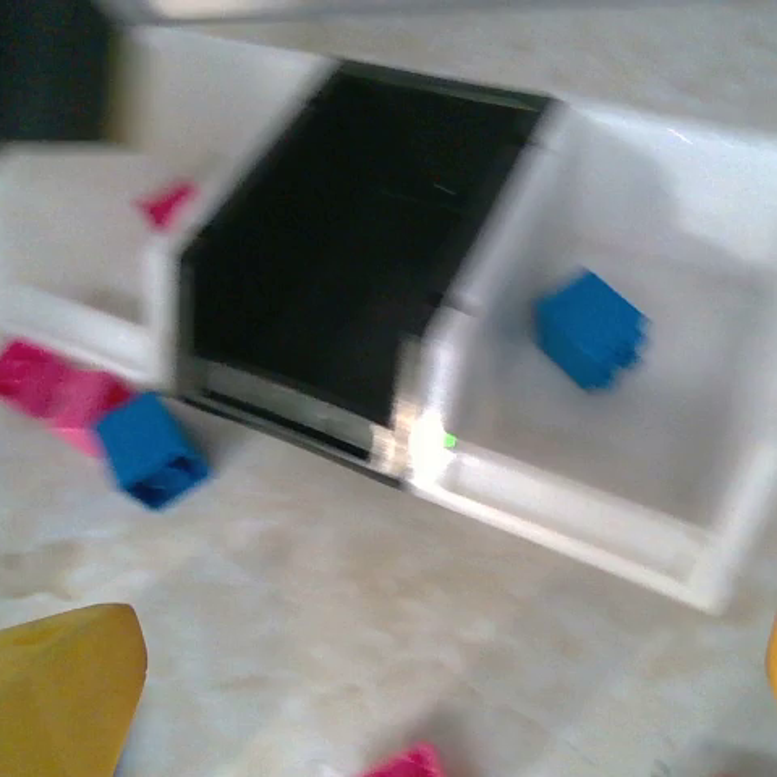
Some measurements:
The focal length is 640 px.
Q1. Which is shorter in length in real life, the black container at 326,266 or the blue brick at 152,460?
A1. blue brick

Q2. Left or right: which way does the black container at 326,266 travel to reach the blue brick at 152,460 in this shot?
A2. left

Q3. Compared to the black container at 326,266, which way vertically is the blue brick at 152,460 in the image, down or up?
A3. down

